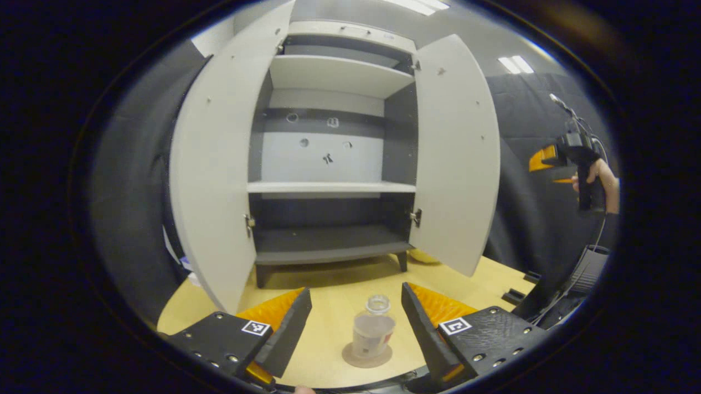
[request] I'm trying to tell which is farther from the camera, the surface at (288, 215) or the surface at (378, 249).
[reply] The surface at (288, 215).
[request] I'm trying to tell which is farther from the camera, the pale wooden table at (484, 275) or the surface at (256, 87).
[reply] The pale wooden table at (484, 275).
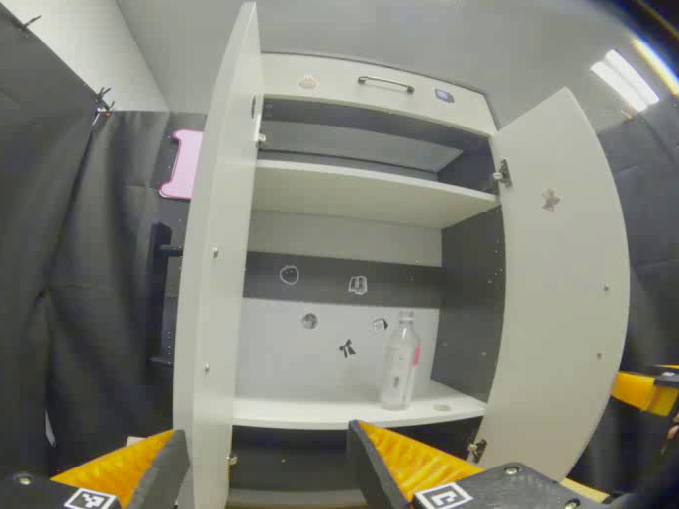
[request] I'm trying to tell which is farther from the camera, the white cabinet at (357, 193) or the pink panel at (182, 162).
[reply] The pink panel.
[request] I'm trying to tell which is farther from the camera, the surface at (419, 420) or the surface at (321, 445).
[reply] The surface at (321, 445).
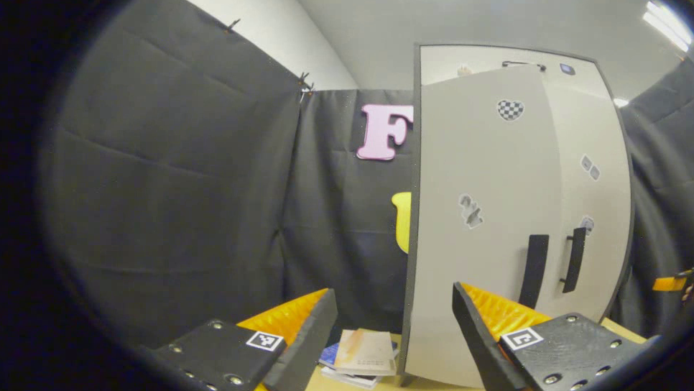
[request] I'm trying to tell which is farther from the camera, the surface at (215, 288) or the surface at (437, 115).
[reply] The surface at (215, 288).
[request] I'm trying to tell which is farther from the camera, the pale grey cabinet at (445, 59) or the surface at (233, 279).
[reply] The surface at (233, 279).
